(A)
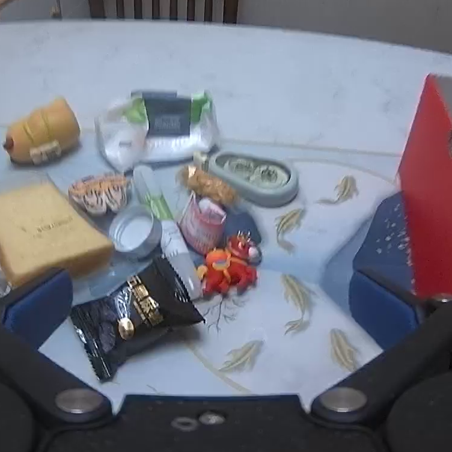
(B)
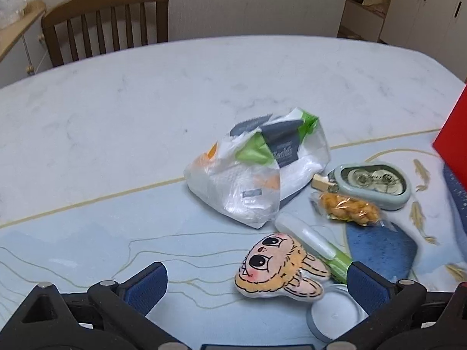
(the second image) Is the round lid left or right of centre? right
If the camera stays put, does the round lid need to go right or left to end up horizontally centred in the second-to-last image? right
